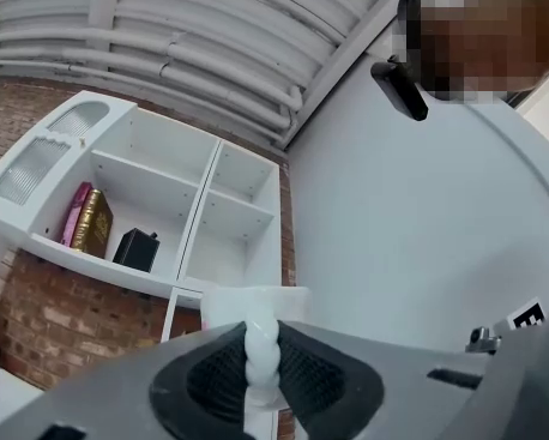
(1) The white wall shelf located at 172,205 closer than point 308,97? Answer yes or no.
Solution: yes
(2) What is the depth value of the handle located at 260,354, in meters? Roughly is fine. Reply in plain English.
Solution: From the viewpoint of this photo, the handle located at 260,354 is 0.09 m away.
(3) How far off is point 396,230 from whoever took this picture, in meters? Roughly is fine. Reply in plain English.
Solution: In camera coordinates, point 396,230 has a depth of 0.61 m.
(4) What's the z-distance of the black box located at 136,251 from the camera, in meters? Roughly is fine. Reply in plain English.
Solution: The camera is separated from the black box located at 136,251 by 0.39 m.
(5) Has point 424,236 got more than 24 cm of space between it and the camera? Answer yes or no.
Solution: yes
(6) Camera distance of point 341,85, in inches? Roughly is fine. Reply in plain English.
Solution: Point 341,85 appears at a camera distance of 50 in.
